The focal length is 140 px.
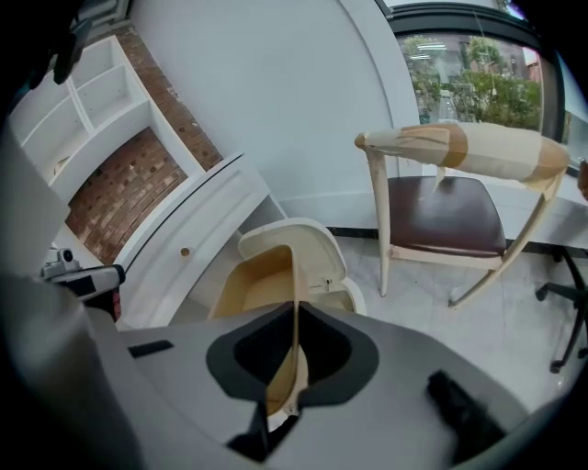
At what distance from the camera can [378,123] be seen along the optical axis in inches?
14.77

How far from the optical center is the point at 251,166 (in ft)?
1.261

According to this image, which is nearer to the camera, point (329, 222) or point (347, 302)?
point (347, 302)

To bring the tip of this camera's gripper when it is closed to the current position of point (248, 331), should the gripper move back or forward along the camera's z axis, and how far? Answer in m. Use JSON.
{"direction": "back", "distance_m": 0.046}

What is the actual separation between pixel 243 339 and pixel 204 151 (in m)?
1.158

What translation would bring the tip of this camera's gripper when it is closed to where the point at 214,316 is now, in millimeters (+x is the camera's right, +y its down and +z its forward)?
(-90, 49, 33)

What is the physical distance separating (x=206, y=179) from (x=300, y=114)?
480mm

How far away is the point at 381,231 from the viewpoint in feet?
0.947

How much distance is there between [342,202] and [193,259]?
2.319 feet

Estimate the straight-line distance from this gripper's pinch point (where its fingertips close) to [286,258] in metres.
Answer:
0.065

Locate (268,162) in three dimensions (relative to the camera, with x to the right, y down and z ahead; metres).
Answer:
(-0.154, -0.420, 0.771)

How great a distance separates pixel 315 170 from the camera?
0.668 m

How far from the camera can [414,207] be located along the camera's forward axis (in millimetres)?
333

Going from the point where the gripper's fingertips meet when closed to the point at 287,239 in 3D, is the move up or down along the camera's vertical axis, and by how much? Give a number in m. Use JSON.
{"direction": "up", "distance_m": 0.042}

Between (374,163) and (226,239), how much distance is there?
1.205 ft

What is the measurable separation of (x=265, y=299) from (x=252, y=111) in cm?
81.5

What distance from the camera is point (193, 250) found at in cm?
28.5

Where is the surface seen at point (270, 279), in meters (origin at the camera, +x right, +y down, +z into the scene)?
(-0.032, 0.064, 0.181)

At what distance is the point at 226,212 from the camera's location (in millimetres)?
344

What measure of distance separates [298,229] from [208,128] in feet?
3.614

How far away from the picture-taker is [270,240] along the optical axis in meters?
0.222

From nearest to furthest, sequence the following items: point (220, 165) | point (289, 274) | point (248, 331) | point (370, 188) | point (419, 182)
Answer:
1. point (248, 331)
2. point (289, 274)
3. point (220, 165)
4. point (419, 182)
5. point (370, 188)

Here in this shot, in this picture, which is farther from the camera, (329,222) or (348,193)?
(329,222)

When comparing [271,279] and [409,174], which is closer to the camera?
[271,279]

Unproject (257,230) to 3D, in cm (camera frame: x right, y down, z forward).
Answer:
(-5.8, -0.2, 21.3)

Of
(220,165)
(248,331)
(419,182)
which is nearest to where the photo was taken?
(248,331)

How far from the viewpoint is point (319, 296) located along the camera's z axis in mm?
350
